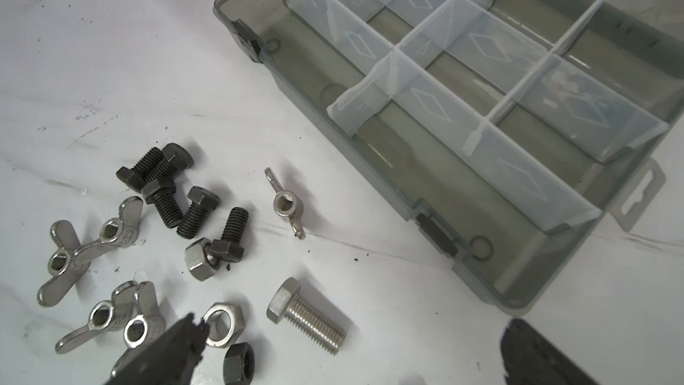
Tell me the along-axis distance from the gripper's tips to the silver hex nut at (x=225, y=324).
8.0 centimeters

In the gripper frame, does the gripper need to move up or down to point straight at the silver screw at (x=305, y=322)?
down

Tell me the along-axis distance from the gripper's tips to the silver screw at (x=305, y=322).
6.8 centimeters

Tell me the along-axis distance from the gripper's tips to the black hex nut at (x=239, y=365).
5.2 centimeters

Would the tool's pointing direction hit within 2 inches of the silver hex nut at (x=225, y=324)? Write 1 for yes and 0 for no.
0

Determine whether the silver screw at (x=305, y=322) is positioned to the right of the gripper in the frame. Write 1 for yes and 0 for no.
0

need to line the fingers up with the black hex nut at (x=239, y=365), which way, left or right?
left

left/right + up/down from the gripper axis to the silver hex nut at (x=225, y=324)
left 8.1 centimeters; down 10.2 centimeters

